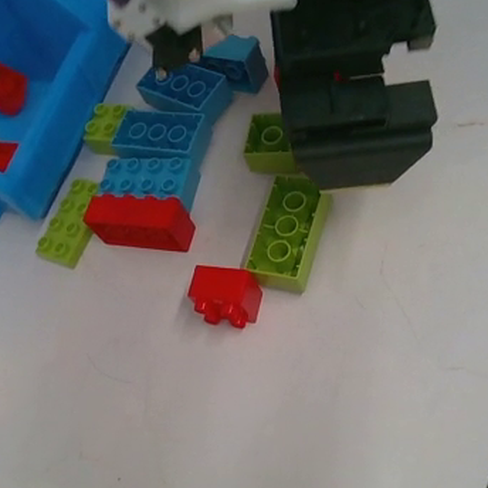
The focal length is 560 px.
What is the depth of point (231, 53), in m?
0.370
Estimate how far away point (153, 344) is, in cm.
33.5
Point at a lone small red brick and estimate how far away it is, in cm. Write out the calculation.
Location: (224, 294)
Opposite edges: (187, 290), (262, 302)
Size in the image = √((262 − 187)² + (302 − 290)²) = 76 px
Actual size ≈ 4.2 cm
Distance from the camera = focal length × actual size ÷ size in the image = 560 × 4.2 ÷ 76 = 30.9 cm
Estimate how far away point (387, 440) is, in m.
0.267
